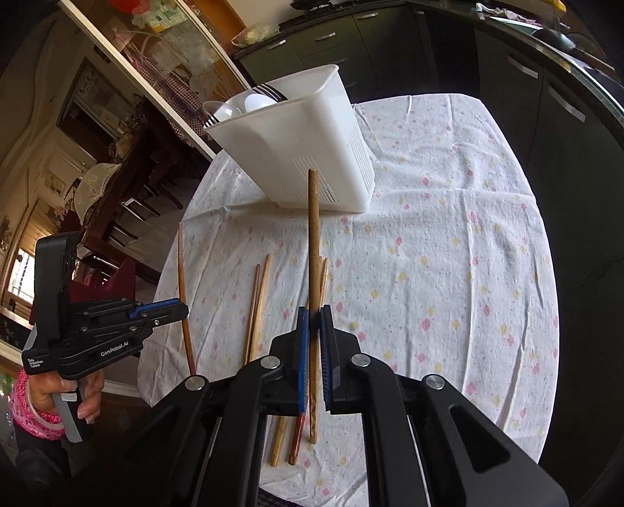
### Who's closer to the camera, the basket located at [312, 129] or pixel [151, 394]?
The basket located at [312, 129]

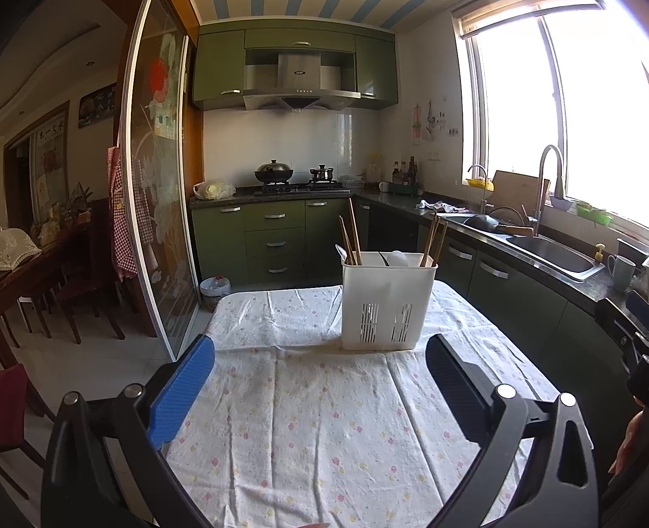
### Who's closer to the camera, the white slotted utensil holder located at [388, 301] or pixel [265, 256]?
The white slotted utensil holder located at [388, 301]

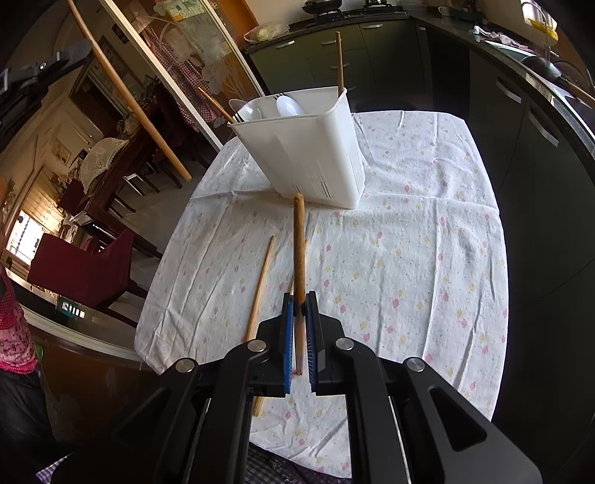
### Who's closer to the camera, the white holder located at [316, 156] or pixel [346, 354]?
Pixel [346, 354]

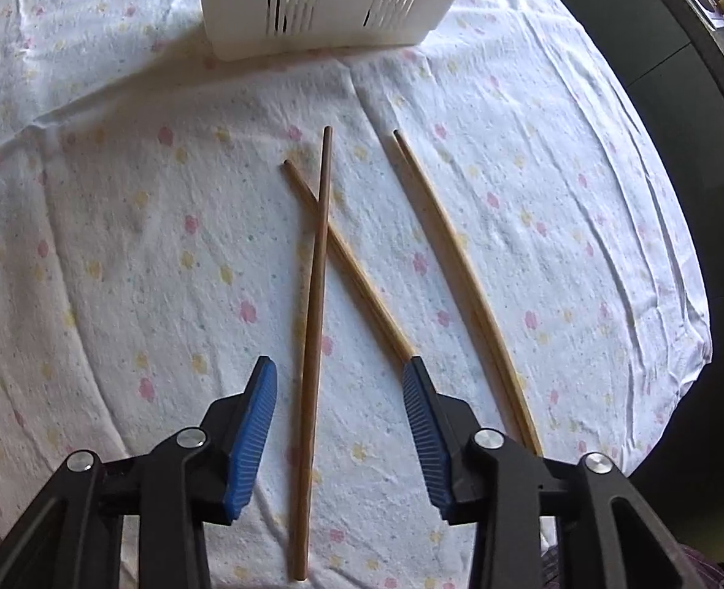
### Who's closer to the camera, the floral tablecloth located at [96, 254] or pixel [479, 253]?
The floral tablecloth located at [96, 254]

